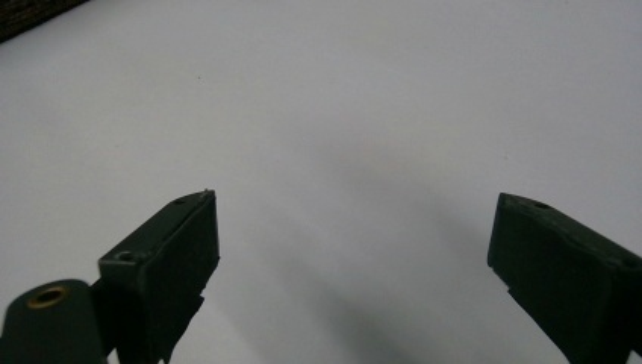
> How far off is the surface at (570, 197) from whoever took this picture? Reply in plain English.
The surface at (570, 197) sits 5.8 in from the camera.
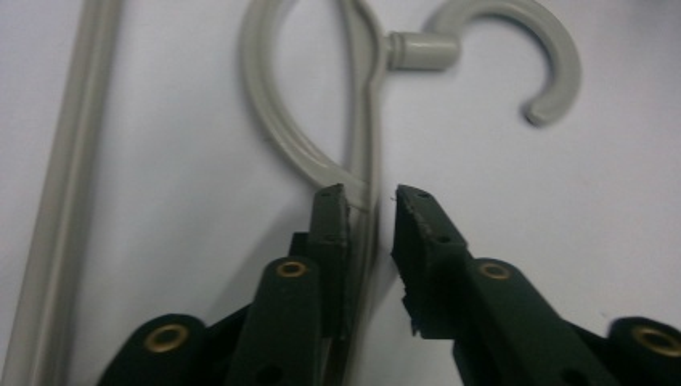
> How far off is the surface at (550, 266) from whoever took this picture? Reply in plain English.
The surface at (550, 266) sits 4.7 in from the camera.
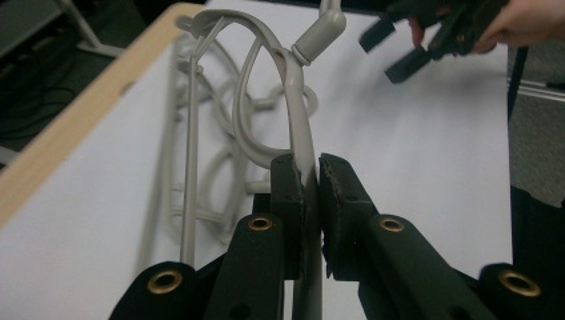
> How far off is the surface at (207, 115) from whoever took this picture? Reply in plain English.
The surface at (207, 115) sits 15.2 in from the camera.
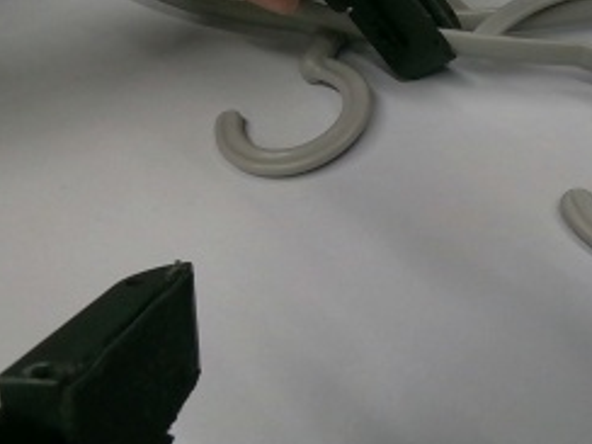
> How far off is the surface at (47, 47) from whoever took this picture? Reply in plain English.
The surface at (47, 47) sits 11.6 in from the camera.
